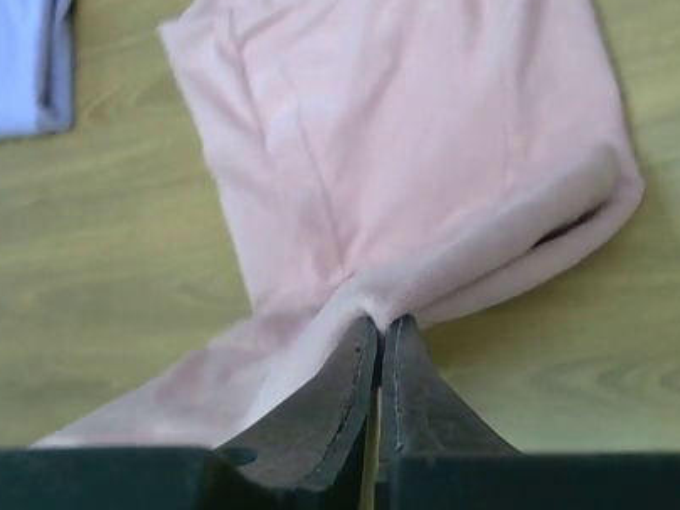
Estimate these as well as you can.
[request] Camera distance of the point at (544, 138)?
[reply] 32.5 cm.
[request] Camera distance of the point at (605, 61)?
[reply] 30.8 cm.
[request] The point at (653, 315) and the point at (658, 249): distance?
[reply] 3.0 cm.
